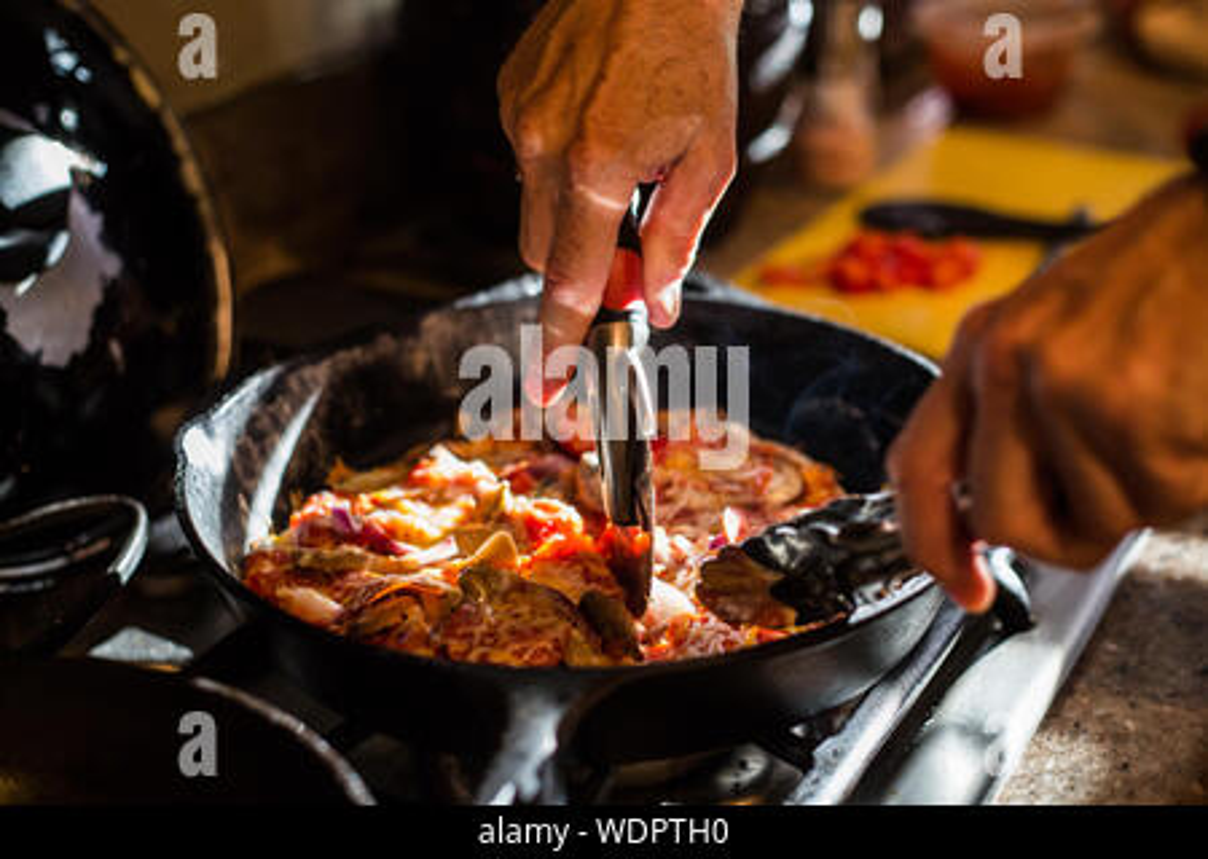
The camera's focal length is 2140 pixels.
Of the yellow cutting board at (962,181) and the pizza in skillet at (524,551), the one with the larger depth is the yellow cutting board.
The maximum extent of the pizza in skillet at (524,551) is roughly 8.8 in.
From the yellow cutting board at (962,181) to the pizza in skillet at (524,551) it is 22.7 in.
